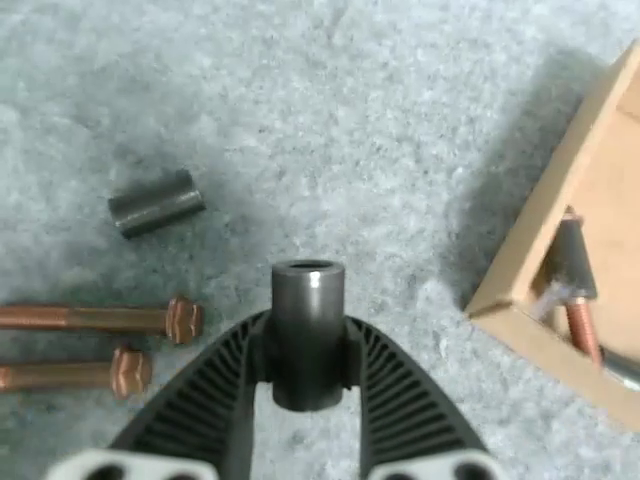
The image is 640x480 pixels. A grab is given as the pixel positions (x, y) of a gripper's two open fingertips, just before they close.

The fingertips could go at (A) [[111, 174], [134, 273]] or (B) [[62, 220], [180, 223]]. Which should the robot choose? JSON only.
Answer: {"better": "A", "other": "finger_hits_object"}

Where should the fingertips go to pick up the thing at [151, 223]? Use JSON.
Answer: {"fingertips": [[143, 169], [179, 250]]}

